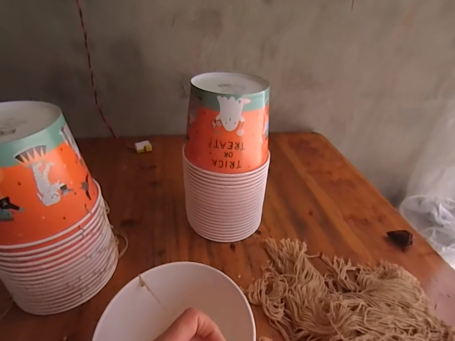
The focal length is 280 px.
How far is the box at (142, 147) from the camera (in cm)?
82.5
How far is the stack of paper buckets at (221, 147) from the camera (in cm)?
52.3
